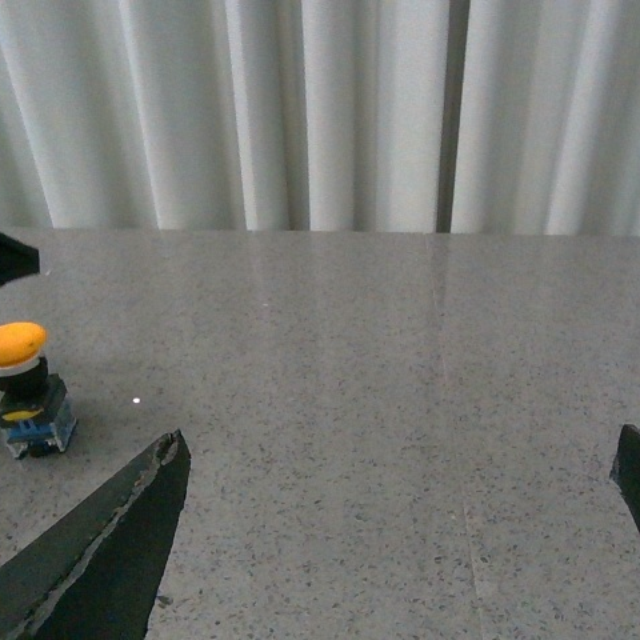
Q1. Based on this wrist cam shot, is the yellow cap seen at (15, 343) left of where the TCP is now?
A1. yes

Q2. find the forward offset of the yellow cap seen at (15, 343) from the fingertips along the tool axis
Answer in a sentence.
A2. For the fingertips to be even with the yellow cap seen at (15, 343), the arm must advance 17.3 cm.

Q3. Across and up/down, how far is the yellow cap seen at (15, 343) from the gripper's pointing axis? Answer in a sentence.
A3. Move the gripper 19.1 cm to the left and 8.6 cm down.

